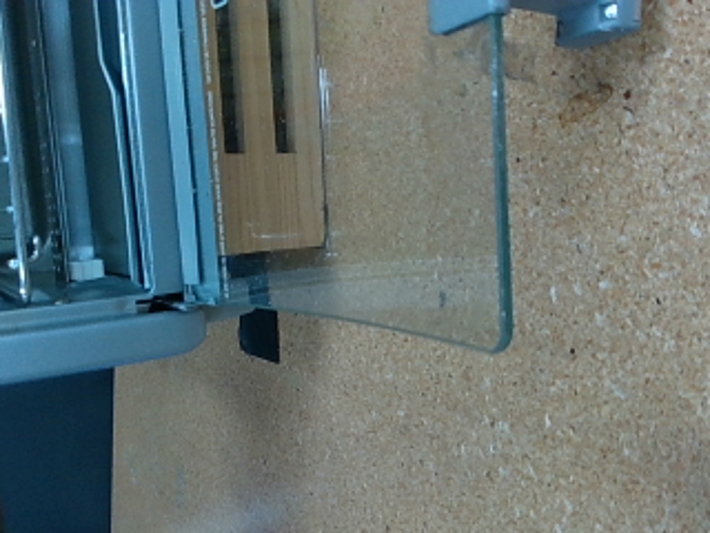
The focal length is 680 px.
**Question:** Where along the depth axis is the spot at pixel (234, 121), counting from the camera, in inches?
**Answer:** 10.7 in, roughly.

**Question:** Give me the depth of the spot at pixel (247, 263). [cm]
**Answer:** I'd say 27.4 cm.

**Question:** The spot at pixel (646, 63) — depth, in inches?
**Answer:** It's about 7.2 in away.

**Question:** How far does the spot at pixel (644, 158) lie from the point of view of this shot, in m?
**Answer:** Maybe 0.186 m.

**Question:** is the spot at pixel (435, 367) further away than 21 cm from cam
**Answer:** yes

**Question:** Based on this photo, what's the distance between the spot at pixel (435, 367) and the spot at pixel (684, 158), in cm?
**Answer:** Best guess: 12.7 cm.

